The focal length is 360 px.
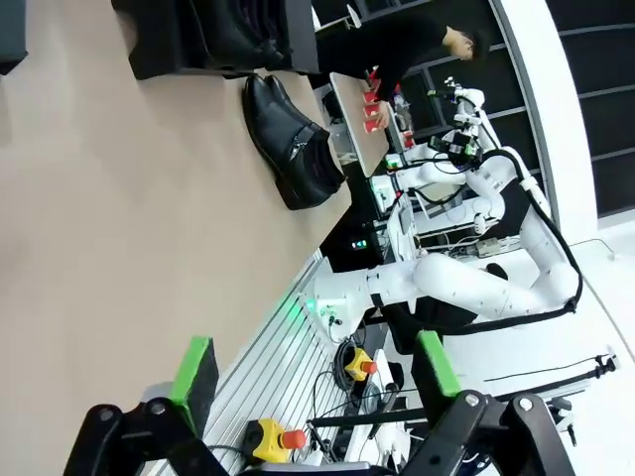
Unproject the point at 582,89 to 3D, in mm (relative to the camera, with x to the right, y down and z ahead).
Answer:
(3181, -1840, 3174)

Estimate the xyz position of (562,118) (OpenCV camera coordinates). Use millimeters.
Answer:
(2939, -1500, 3426)

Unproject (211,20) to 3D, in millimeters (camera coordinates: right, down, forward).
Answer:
(-120, -255, 344)

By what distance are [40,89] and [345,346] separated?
3.298ft

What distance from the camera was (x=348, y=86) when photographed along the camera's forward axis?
6.595 feet

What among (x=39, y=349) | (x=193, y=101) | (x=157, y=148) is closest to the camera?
(x=39, y=349)

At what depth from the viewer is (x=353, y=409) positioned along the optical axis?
1.027 meters

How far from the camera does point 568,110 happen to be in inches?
132.07

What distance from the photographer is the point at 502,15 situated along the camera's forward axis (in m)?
3.294

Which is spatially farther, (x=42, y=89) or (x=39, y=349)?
(x=42, y=89)

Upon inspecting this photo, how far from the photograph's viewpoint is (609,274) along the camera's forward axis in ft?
9.806

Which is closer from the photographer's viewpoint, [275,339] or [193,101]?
[193,101]

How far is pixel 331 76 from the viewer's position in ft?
5.778

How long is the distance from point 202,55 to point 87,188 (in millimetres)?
206

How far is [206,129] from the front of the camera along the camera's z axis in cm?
49.9

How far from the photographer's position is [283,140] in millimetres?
621

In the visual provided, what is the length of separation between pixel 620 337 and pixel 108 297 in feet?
11.829

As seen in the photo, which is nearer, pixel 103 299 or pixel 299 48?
pixel 103 299

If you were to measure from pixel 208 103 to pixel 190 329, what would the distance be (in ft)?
1.127

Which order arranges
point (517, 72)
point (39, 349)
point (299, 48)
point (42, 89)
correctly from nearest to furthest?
point (39, 349)
point (42, 89)
point (299, 48)
point (517, 72)

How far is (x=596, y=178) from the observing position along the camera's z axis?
3.496 m

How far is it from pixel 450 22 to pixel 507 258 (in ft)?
10.225

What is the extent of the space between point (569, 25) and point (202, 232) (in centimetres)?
475.4
